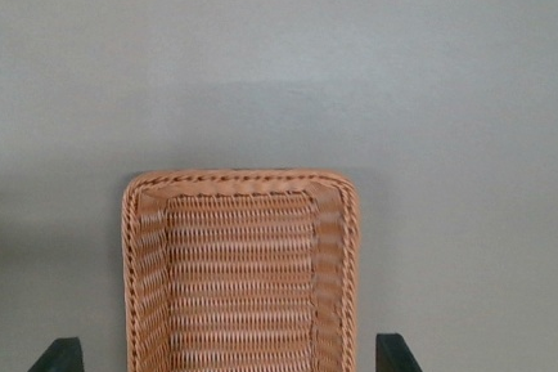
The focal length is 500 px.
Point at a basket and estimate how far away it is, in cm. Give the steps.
Position in the image: (241, 270)
Opposite edges: (127, 319), (354, 319)
Size in the image = 354 - 127 = 227 px
True size ≈ 24.1 cm
Distance from the camera = focal length · true size / size in the image = 500 · 24.1 / 227 = 53.1 cm
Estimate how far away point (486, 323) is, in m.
0.601
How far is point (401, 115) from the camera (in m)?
0.570
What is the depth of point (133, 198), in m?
0.512
